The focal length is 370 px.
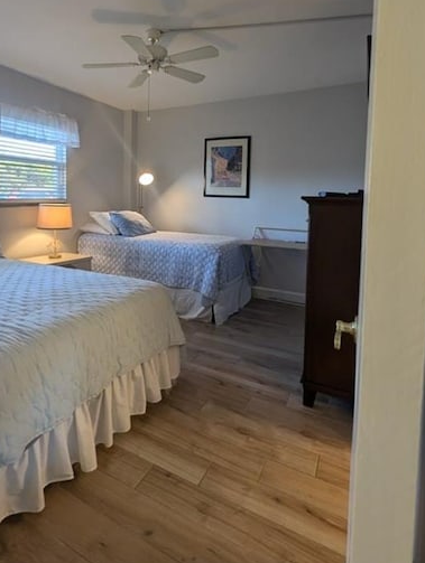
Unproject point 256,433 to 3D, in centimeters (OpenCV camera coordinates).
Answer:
(20, 73, 208)

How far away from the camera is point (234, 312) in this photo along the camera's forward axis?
386 cm

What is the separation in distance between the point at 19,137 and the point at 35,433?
9.69 feet

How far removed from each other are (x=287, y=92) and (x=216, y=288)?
7.81 feet

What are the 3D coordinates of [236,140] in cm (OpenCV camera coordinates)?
(28, -174, 430)

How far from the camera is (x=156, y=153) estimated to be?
4742mm

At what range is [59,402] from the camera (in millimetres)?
1512

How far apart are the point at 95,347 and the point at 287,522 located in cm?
98

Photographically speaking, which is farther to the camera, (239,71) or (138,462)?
(239,71)

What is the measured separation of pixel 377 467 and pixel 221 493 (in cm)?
143

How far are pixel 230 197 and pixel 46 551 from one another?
3.78 m

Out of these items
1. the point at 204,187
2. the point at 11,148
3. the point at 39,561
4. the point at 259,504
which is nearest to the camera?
the point at 39,561

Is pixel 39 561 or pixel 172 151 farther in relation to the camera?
pixel 172 151

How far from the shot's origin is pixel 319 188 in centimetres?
412

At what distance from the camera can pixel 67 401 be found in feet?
5.08

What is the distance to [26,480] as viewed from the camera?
1493 millimetres

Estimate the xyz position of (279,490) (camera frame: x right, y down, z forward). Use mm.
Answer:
(255, 821, 1746)

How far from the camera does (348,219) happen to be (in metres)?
1.98

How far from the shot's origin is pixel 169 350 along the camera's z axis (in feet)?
7.60

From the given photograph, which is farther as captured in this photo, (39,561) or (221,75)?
(221,75)

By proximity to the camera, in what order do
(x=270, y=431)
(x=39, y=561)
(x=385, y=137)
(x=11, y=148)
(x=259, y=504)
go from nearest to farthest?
(x=385, y=137) → (x=39, y=561) → (x=259, y=504) → (x=270, y=431) → (x=11, y=148)

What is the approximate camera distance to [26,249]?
142 inches

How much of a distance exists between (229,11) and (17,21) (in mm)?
1471
